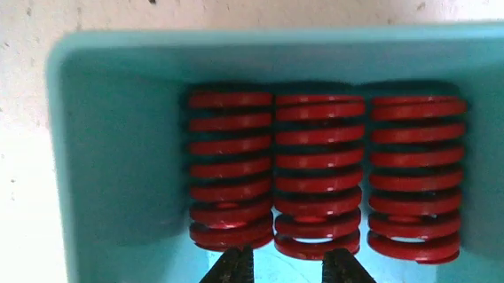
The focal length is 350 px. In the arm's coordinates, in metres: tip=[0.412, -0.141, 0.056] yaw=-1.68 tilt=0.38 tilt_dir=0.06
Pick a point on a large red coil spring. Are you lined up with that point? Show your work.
Large red coil spring: pixel (416, 177)
Where the gripper would land: (295, 243)
Offset right in the image: about 0.039 m
Offset up in the image: about 0.021 m
Image right, in the arm's axes = (cos(yaw), sin(yaw)) = (cos(-1.68), sin(-1.68)) = (-0.109, -0.994)
Image up, in the arm's axes = (-sin(yaw), cos(yaw)) = (0.994, -0.109)
Move = offset right * image right + offset up * image up = 0.039 * (-0.109, -0.994) + 0.021 * (0.994, -0.109) = (0.017, -0.041) m
New position = tip + move = (0.412, -0.141) + (0.017, -0.041) = (0.429, -0.182) m
Distance to move = sqrt(0.017^2 + (-0.041)^2) = 0.044 m
Lined up (within 0.02 m)? 0.044 >= 0.02, so no
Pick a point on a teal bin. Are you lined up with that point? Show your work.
Teal bin: pixel (144, 84)
Where the gripper would land: (295, 243)
Offset right in the image: about -0.044 m
Offset up in the image: about 0.052 m
Image right, in the arm's axes = (cos(yaw), sin(yaw)) = (cos(-1.68), sin(-1.68)) = (-0.109, -0.994)
Image up, in the arm's axes = (-sin(yaw), cos(yaw)) = (0.994, -0.109)
Move = offset right * image right + offset up * image up = -0.044 * (-0.109, -0.994) + 0.052 * (0.994, -0.109) = (0.056, 0.038) m
New position = tip + move = (0.412, -0.141) + (0.056, 0.038) = (0.468, -0.103) m
Distance to move = sqrt(0.056^2 + 0.038^2) = 0.068 m
Lined up (within 0.02 m)? 0.068 >= 0.02, so no
